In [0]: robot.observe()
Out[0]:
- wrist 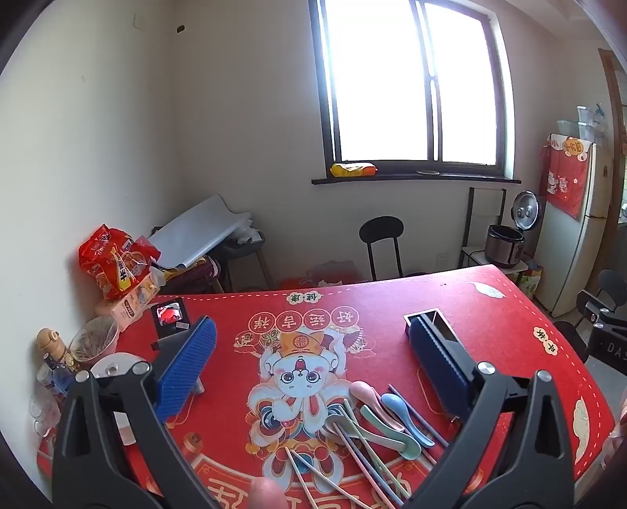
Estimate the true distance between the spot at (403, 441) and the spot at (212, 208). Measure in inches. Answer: Roughly 51.5 inches
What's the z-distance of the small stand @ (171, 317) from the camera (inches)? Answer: Roughly 18.2 inches
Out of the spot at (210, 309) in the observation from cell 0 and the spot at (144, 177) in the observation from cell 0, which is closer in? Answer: The spot at (210, 309) in the observation from cell 0
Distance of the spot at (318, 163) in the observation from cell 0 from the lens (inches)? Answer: Roughly 49.9 inches
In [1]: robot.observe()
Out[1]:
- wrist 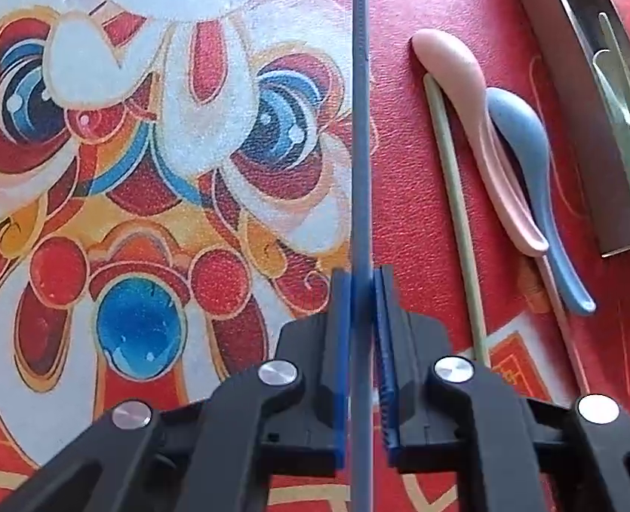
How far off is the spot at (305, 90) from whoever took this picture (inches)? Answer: Roughly 8.5 inches
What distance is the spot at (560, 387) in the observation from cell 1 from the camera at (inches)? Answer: Roughly 9.1 inches
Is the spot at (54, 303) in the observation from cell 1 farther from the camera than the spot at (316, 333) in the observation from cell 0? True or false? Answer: False
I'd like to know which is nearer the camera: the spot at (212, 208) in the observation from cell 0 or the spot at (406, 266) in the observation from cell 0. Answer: The spot at (212, 208) in the observation from cell 0
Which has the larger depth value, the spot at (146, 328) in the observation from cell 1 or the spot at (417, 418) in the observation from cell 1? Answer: The spot at (146, 328) in the observation from cell 1
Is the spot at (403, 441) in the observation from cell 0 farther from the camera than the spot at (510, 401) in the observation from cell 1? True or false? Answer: True
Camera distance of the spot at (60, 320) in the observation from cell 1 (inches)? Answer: Roughly 6.2 inches
